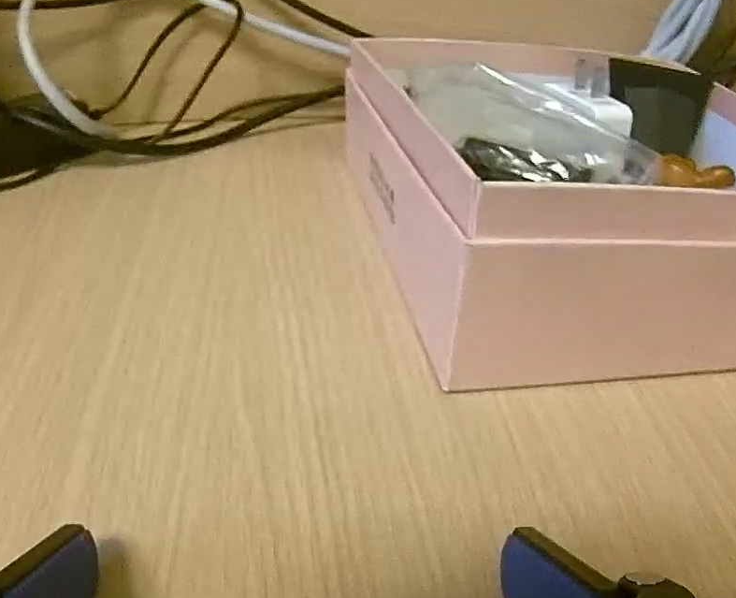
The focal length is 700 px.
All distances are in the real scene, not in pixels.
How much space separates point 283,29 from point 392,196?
177 millimetres

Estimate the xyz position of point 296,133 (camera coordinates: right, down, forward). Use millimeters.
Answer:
(-40, -98, 405)

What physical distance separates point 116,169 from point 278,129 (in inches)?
4.01

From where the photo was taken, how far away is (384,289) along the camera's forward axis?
0.851 ft

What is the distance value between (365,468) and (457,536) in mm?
32

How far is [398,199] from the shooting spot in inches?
9.81

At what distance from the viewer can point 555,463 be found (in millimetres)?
186

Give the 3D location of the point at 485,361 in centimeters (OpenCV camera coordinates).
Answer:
(3.5, 1.8, 20.5)

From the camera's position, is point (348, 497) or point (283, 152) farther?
point (283, 152)

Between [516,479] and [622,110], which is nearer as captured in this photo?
[516,479]

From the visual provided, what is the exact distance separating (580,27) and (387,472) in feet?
1.137

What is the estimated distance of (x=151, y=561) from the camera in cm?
15.0

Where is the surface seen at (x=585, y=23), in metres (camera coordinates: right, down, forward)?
(0.142, -0.177, 0.412)

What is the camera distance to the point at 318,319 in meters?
0.239

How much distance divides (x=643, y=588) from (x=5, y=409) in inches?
7.11

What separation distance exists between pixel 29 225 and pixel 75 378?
125 mm

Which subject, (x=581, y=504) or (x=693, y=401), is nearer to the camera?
(x=581, y=504)

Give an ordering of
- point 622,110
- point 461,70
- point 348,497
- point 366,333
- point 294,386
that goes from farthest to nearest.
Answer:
point 461,70 → point 622,110 → point 366,333 → point 294,386 → point 348,497

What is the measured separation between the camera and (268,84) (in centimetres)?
41.2

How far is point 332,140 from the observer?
0.396 m

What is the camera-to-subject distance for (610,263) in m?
0.192

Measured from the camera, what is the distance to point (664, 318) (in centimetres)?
20.7

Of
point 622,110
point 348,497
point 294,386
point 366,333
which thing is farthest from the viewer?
point 622,110
